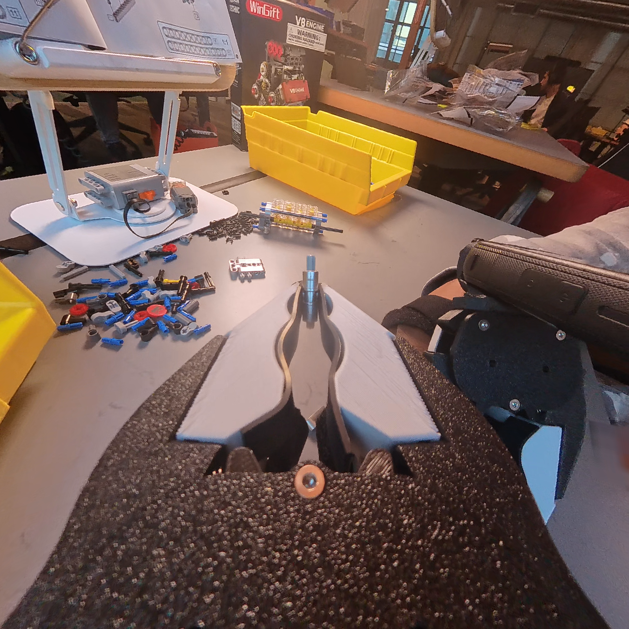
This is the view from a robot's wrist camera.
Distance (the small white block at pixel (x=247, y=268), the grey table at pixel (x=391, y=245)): 9.7 inches.
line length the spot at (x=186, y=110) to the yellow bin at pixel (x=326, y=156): 73.6 inches.
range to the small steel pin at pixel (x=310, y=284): 4.9 inches.
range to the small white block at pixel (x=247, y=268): 12.3 inches.
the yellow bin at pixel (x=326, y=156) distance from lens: 17.5 inches.
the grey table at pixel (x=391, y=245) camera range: 17.0 inches.
